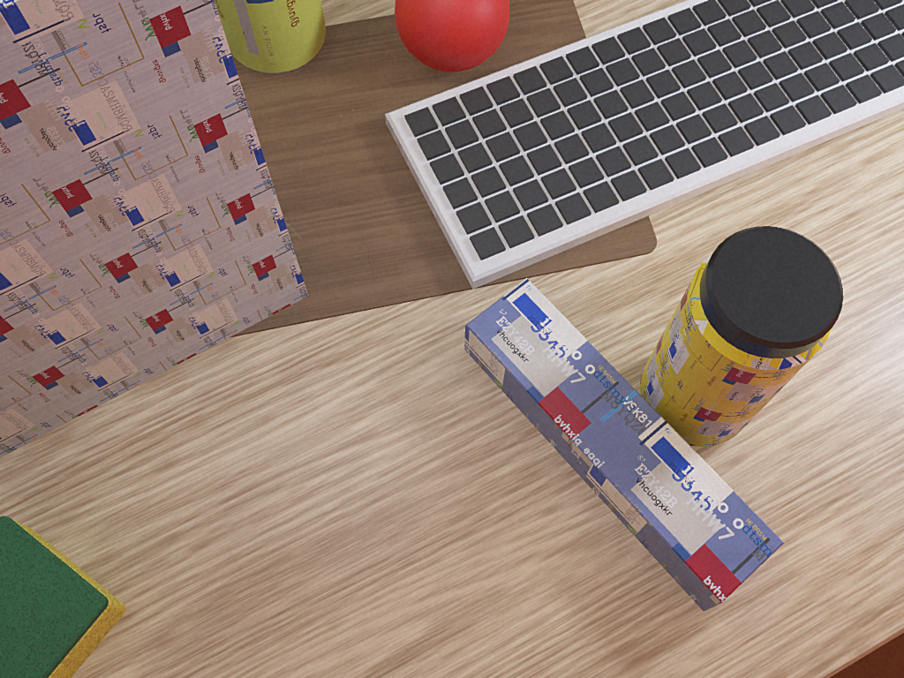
Input: Give me the range from the camera to the jar seen at (742, 332). (in mm) Digits only.
Output: 391
Input: depth of the box seen at (620, 446)
(in mm) Digits only.
Output: 482
Input: Estimate the camera's range to the spot at pixel (710, 327). (in mm) Digits only.
Output: 409
Input: Is the keyboard seen at (644, 120) out past 1000mm from the camera? (Y/N)
Output: N.
